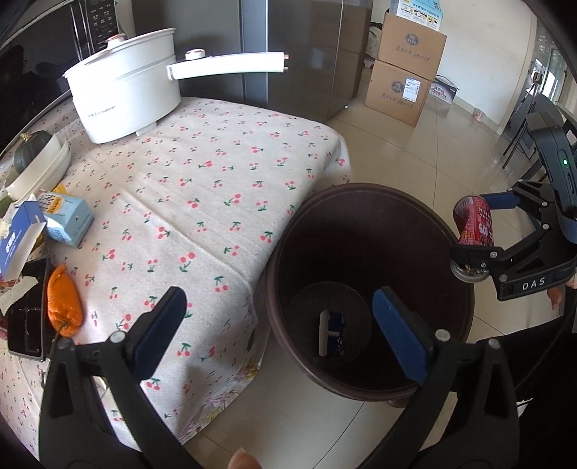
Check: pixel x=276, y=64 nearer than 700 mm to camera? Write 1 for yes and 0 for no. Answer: 1
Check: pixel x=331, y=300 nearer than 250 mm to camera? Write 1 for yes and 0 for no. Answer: 0
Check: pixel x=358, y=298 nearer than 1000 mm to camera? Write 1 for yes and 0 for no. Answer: 1
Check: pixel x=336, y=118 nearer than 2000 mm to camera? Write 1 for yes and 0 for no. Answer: 1
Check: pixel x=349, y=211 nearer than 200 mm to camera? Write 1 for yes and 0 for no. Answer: 0
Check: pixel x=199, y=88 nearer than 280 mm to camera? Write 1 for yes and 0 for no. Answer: 0
